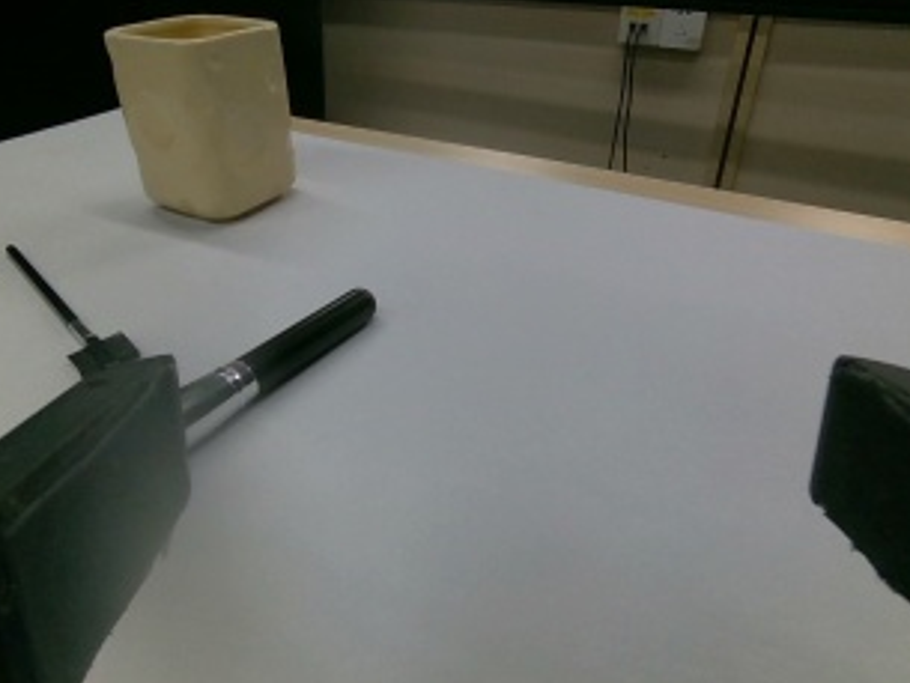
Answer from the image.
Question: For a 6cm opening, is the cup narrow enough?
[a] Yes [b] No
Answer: [b] No

